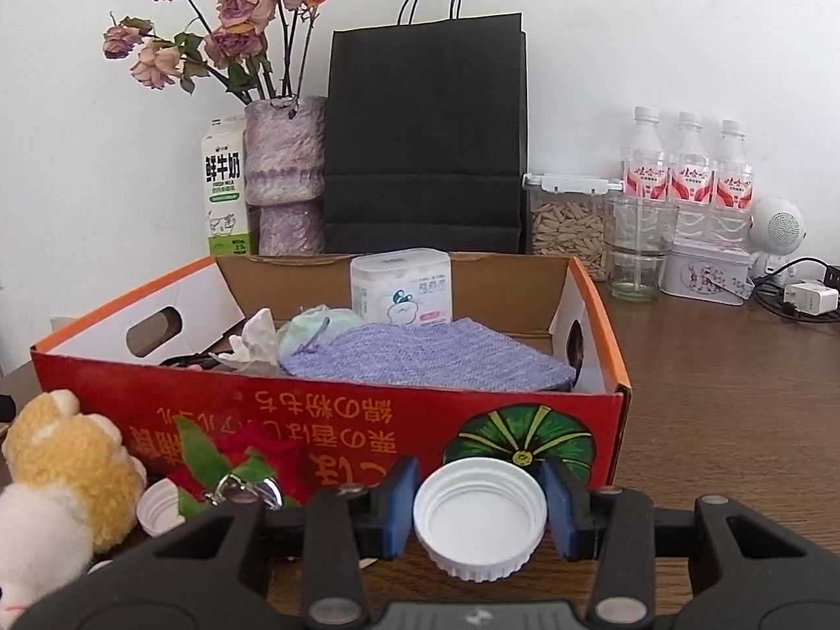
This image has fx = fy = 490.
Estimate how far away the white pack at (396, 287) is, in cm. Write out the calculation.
Real size ≈ 6.5 cm
Endpoints: (351, 289), (451, 285)
Size in pixels = √((451 − 351)² + (289 − 285)²) = 100 px
Distance from the camera = focal length × real size ÷ size in pixels = 490 × 6.5 ÷ 100 = 31.9 cm
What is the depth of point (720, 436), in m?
0.27
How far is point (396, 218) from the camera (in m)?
0.58
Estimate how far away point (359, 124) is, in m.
0.55
